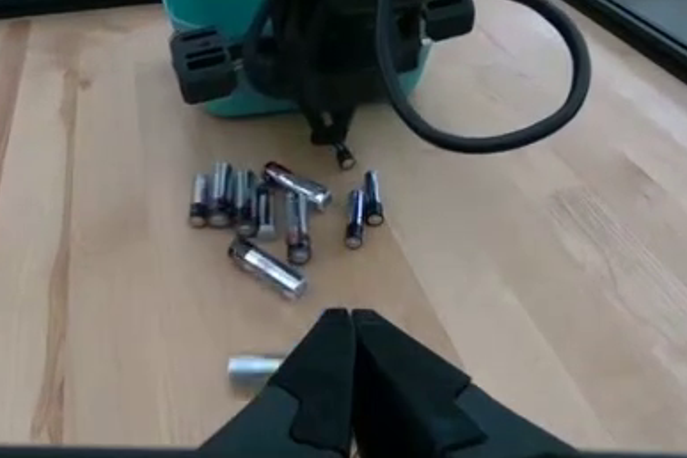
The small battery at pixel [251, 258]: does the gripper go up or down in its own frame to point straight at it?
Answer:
It's down.
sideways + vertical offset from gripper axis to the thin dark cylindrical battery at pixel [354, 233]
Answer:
Go 2.1 centimeters right and 6.4 centimeters down.
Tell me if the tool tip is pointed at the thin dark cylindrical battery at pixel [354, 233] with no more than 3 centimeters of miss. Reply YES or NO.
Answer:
NO
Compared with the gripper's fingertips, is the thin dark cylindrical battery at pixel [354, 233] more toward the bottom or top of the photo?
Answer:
The thin dark cylindrical battery at pixel [354, 233] is nearer the top of the photo than the gripper's fingertips.
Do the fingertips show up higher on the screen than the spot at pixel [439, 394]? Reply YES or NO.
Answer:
YES.
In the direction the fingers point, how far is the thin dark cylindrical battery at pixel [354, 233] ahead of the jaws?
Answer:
About 21.4 centimeters, forward only.
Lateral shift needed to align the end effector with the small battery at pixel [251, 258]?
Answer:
3.7 centimeters left or so.
